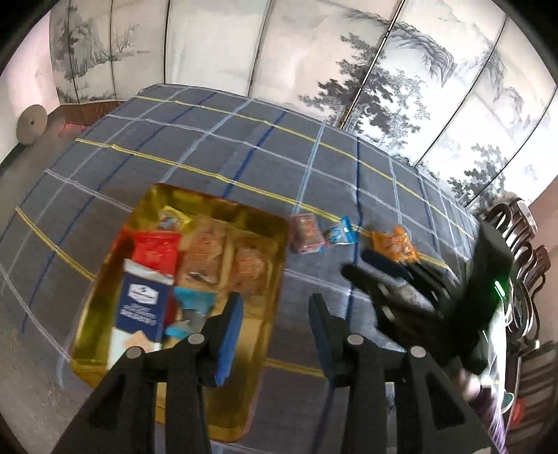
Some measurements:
Guess how far the point at 340,193 is from the lens. A rough figure will do. Write numbers in words. fourteen inches
Guess how far the point at 126,204 is from the lens. A rough figure will do. Write numbers in words. ten inches
Guess how far the point at 132,377 is from the lens. A rough figure will do. Write numbers in words. two inches
Guess how far the point at 305,286 is from the lens. A rough figure will do. Write numbers in words. ten inches
Guess how far the point at 174,158 is from the lens. A rough figure will do. Write numbers in words. thirteen inches
Guess how far the point at 135,255 is from the lens. A rough figure will do. Write numbers in words. eight inches
Determine the distance from the point at 132,377 to the point at 340,193. A rough figure will do. Write numbers in words. fifteen inches
